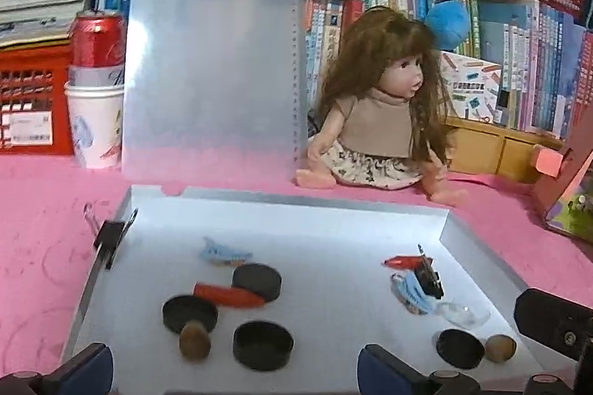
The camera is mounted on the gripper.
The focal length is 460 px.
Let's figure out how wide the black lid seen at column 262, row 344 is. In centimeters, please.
3.4
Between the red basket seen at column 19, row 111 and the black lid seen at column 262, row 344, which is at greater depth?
red basket
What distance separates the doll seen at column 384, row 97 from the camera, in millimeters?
513
